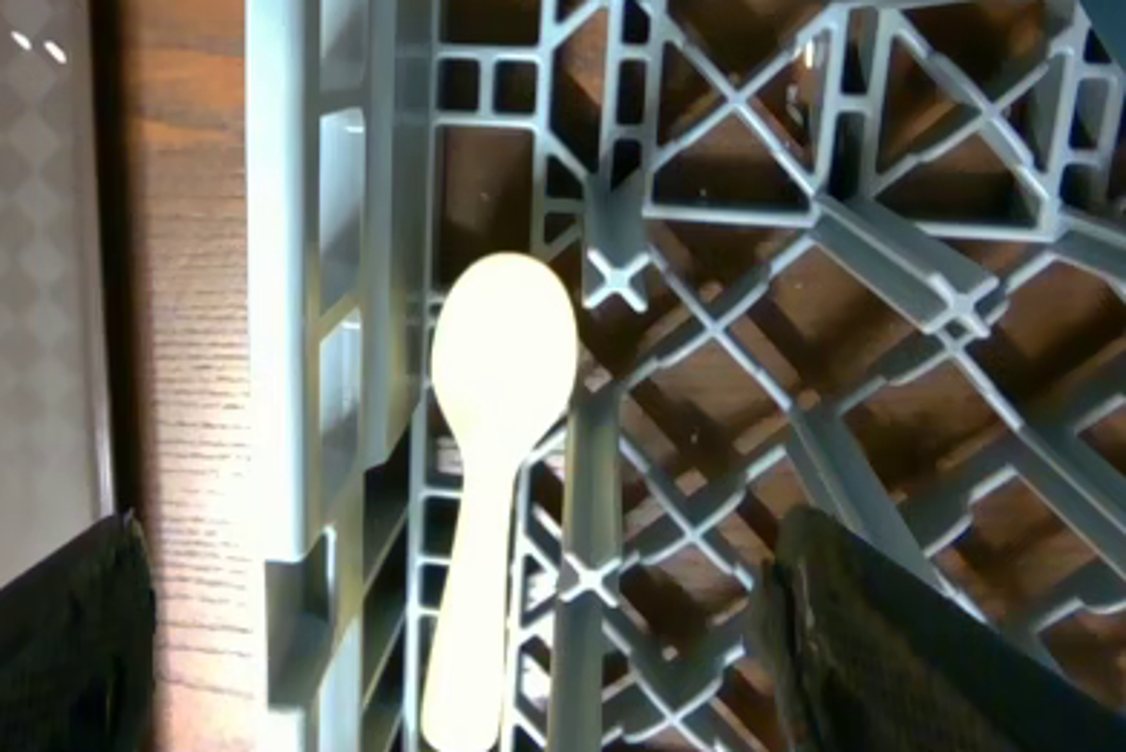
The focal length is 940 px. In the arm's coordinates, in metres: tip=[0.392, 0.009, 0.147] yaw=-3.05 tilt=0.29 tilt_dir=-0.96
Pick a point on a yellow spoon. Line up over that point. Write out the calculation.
Yellow spoon: pixel (505, 344)
Going straight down, the gripper lands at: (520, 315)
Gap right in the image ~ -0.004 m
Gap up in the image ~ -0.008 m
Image right, in the arm's axes = (cos(yaw), sin(yaw)) = (cos(-3.05), sin(-3.05)) = (-0.996, -0.091)
Image up, in the arm's axes = (-sin(yaw), cos(yaw)) = (0.091, -0.996)
Move = gap right * image right + gap up * image up = -0.004 * (-0.996, -0.091) + (-0.008) * (0.091, -0.996) = (0.003, 0.008) m
New position = tip + move = (0.392, 0.009) + (0.003, 0.008) = (0.395, 0.017) m
Distance to move = sqrt(0.003**2 + 0.008**2) = 0.009 m
Lined up to begin with (within 0.02 m)? 0.009 < 0.02, so yes
